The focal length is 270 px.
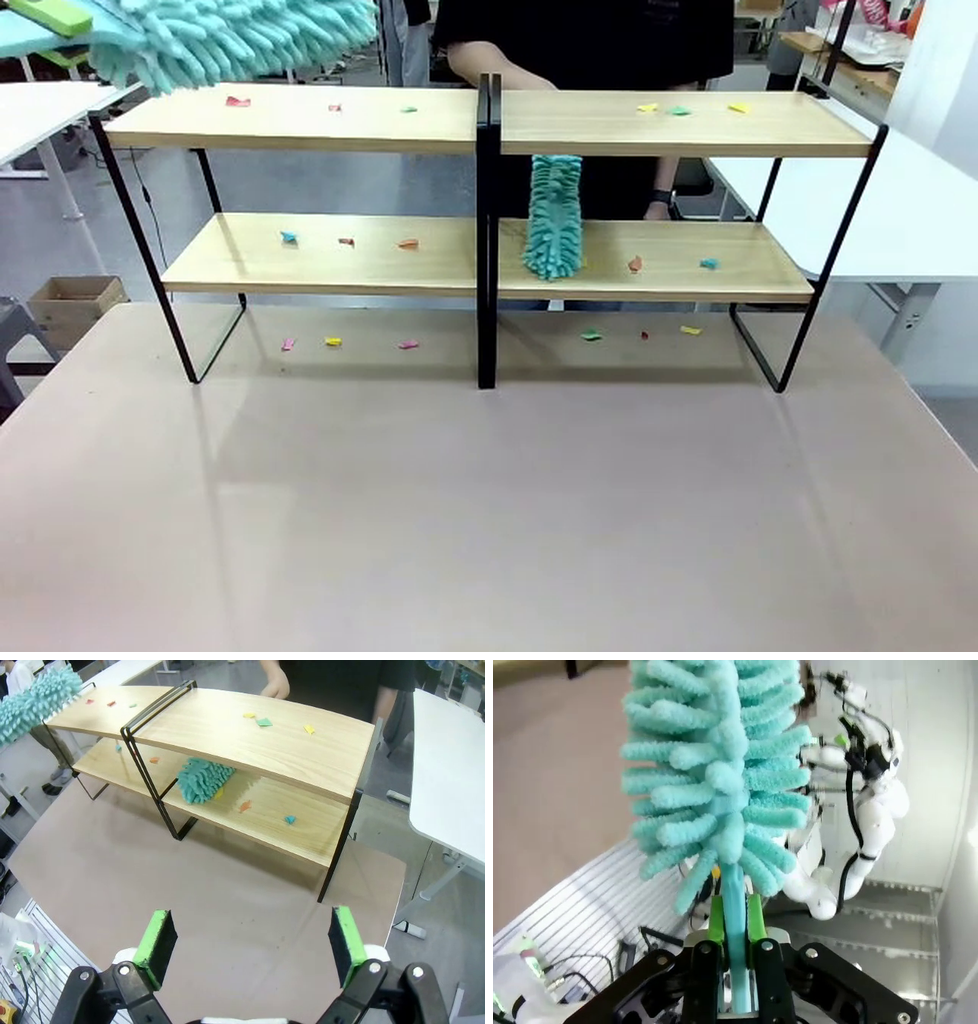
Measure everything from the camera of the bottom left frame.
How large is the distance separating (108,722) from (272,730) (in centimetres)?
35.7

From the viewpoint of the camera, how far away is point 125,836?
76.0 centimetres

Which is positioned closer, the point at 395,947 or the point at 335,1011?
the point at 335,1011

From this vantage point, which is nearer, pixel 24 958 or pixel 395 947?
pixel 24 958

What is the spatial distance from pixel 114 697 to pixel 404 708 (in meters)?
1.981

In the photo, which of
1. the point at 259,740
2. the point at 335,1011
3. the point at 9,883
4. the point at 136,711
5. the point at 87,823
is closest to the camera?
the point at 335,1011

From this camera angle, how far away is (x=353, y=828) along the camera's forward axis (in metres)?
1.707

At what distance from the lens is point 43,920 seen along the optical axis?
78.9 centimetres

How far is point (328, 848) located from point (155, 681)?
3.433 m

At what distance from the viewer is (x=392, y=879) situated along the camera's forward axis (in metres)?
0.614

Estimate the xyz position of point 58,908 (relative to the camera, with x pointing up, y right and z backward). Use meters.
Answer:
(-0.177, -0.529, -0.648)

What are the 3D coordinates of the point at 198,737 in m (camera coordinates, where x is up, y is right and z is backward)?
(0.178, -0.073, -0.418)

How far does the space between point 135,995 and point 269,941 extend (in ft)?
1.719

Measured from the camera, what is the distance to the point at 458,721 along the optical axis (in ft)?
3.294

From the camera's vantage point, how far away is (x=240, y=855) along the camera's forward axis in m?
0.691

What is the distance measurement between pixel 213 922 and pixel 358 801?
0.421 m

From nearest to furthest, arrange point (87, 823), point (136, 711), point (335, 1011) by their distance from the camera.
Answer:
point (335, 1011) → point (136, 711) → point (87, 823)

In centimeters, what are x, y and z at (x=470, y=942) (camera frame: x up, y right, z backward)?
(-59.1, 142.8, -121.0)

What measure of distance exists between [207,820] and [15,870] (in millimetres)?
773

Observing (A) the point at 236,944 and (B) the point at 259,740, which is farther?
(A) the point at 236,944

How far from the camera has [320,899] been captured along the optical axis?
0.596m

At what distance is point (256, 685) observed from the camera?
107.14 inches

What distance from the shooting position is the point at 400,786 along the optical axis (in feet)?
6.075
